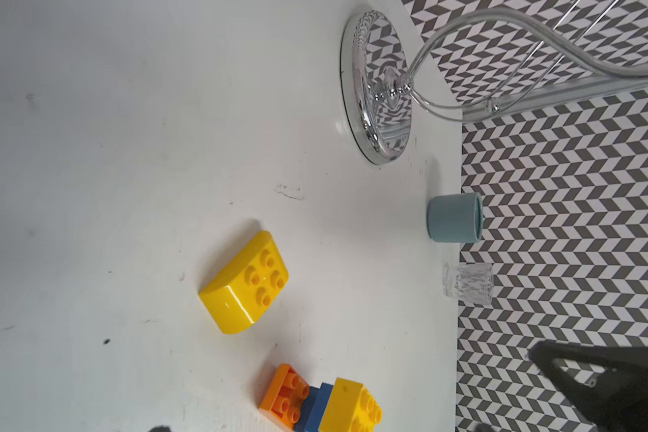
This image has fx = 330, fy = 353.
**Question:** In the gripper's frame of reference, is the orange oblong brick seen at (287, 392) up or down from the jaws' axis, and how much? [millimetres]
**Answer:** 113 down

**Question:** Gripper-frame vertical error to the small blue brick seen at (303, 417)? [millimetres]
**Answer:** 131 down

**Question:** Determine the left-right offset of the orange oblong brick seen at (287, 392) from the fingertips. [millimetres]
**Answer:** 9 to the left

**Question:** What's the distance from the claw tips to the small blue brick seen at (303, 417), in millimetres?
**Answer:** 166

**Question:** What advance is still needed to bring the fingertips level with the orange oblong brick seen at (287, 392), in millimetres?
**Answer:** 107

